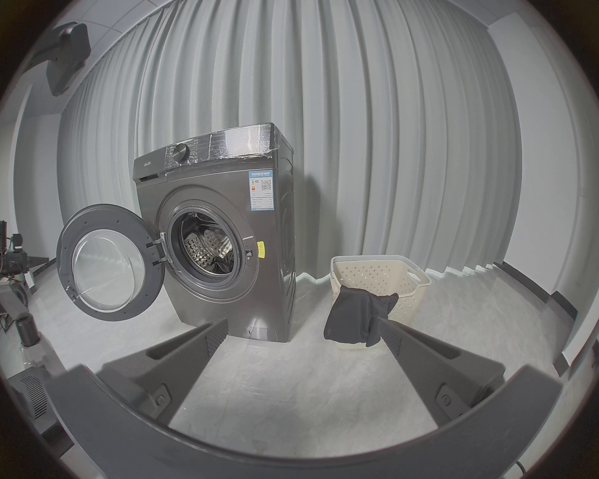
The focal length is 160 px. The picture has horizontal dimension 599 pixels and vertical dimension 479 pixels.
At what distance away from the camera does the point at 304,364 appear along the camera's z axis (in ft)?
1.871

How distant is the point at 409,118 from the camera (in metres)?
0.748

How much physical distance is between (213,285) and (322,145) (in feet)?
2.939

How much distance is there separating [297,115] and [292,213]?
0.611 m

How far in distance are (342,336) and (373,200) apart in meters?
0.815

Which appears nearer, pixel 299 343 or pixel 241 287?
pixel 241 287

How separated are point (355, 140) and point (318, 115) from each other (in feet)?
0.855

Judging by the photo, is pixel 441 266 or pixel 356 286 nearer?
pixel 356 286

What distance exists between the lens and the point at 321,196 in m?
0.937

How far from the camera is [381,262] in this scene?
0.731m

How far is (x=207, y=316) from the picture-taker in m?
0.648

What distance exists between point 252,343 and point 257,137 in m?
0.816

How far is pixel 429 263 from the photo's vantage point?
111.3cm

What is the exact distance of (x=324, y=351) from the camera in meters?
0.629

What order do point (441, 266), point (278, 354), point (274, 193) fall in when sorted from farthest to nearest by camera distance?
point (441, 266) > point (278, 354) > point (274, 193)

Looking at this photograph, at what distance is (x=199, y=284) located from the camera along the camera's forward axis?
58.7cm

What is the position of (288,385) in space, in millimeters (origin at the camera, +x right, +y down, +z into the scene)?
(-44, 554, 482)

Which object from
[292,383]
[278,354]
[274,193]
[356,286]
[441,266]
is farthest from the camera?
[441,266]

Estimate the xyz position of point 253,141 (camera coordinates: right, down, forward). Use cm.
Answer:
(-12.2, -26.0, 37.9)

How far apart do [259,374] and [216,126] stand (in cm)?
133.8

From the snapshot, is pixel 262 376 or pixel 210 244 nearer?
pixel 262 376

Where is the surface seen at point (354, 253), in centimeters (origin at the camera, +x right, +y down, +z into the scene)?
(37.0, 9.2, 106.7)

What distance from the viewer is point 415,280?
0.611m
